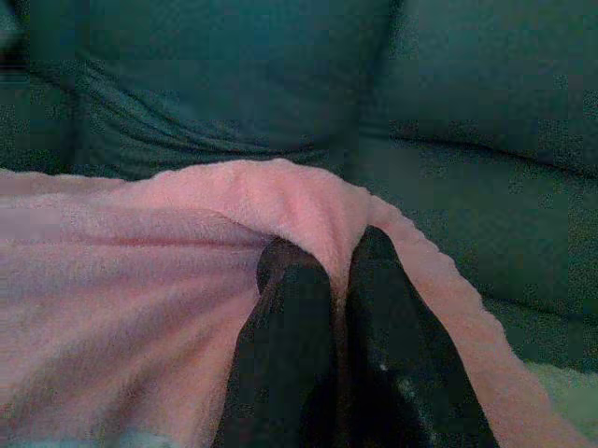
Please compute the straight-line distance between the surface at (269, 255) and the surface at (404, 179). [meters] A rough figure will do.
0.56 m.
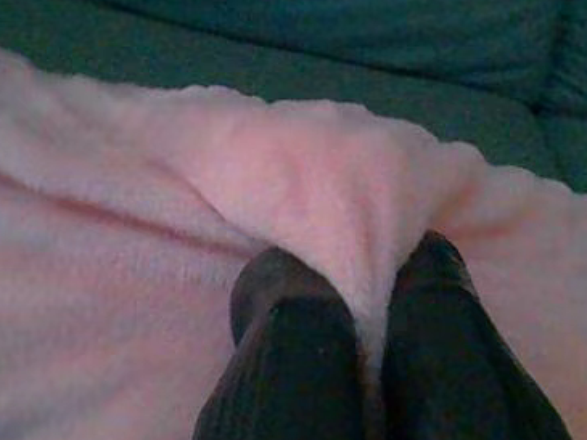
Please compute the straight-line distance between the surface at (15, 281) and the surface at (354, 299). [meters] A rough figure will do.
0.06 m.
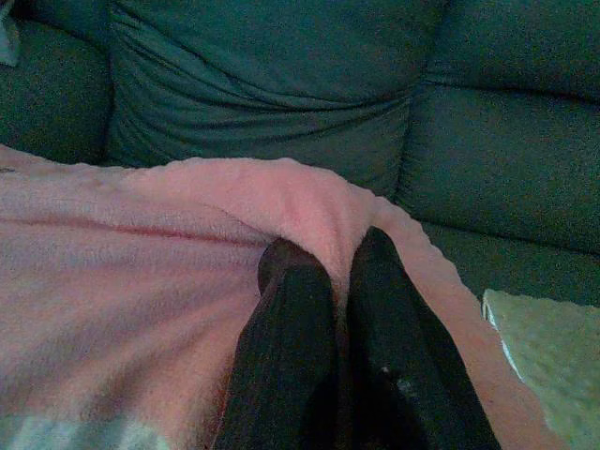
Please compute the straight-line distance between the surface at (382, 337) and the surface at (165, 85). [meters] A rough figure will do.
0.57 m.
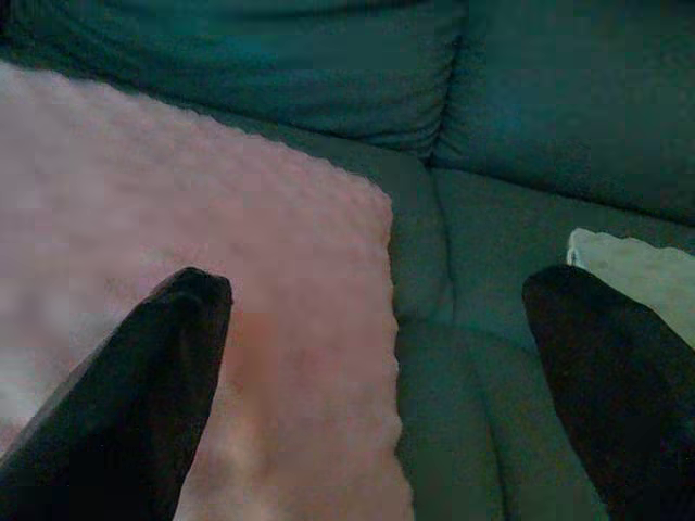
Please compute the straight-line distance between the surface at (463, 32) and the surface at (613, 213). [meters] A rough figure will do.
0.26 m.
